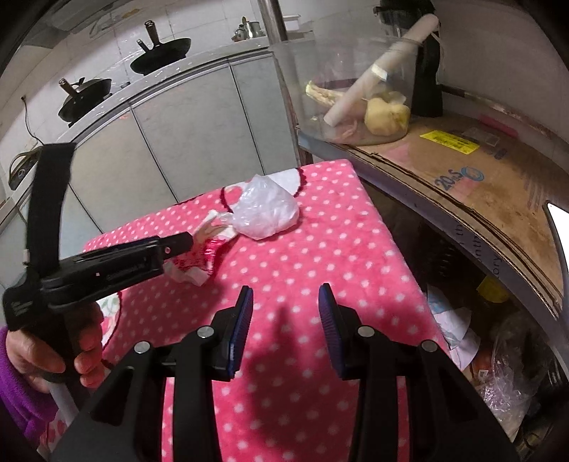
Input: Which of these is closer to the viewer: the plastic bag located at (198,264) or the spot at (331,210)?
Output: plastic bag located at (198,264)
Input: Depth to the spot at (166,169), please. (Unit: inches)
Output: 29.1
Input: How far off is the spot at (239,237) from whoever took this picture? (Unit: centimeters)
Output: 24.2
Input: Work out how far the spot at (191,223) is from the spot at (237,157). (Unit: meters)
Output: 0.652
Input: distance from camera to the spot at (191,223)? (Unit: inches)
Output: 11.0
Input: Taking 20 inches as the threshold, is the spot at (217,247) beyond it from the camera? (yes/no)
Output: No.
